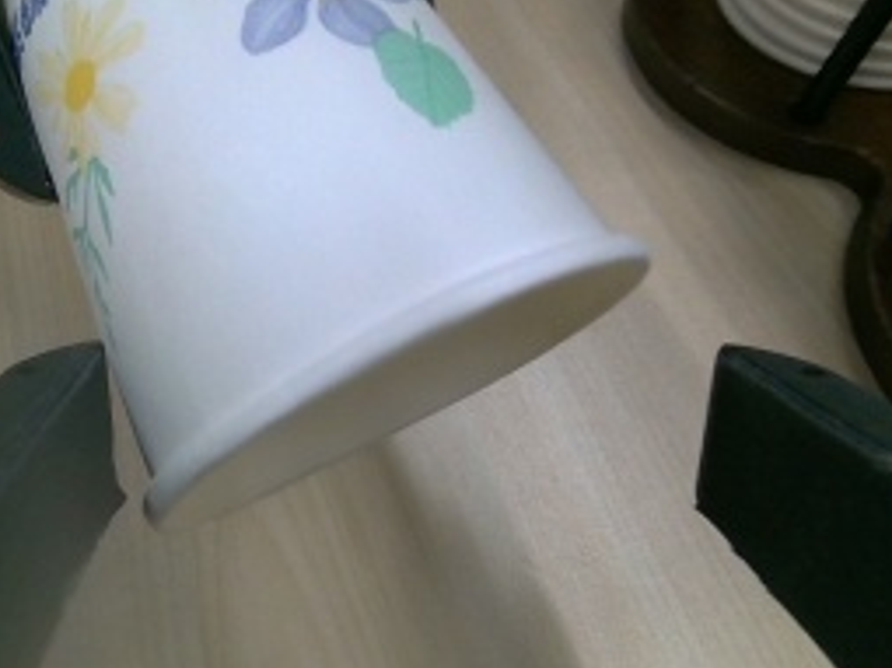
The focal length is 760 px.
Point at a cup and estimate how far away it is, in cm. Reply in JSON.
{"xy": [348, 250], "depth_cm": 6.6}
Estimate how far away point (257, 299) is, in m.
0.07
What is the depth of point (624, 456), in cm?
15.9
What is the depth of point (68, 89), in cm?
8.4
